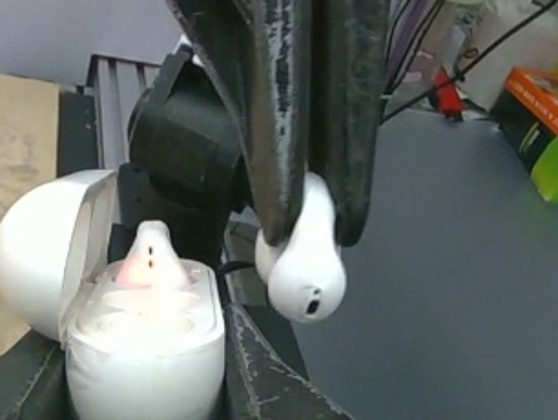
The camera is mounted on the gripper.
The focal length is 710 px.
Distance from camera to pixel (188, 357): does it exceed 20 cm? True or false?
false
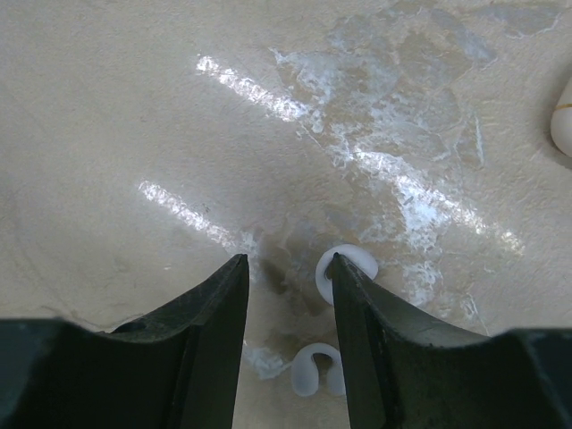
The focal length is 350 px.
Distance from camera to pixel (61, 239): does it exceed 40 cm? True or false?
false
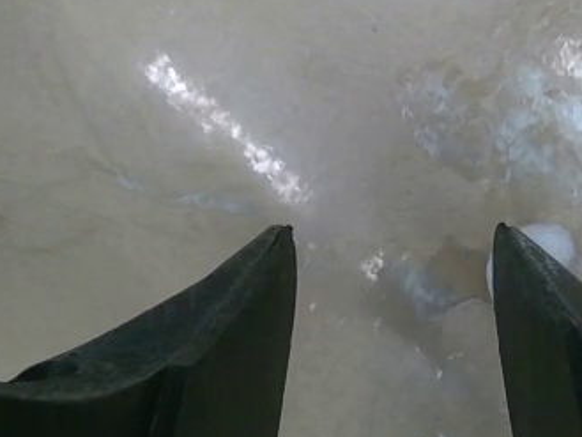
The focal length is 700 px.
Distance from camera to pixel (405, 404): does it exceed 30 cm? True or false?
false
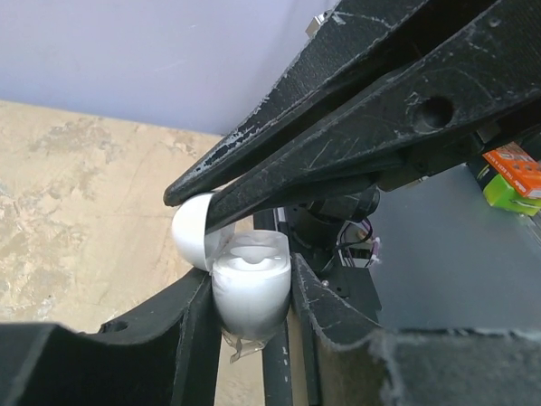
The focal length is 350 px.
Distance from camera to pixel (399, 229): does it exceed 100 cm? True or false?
false
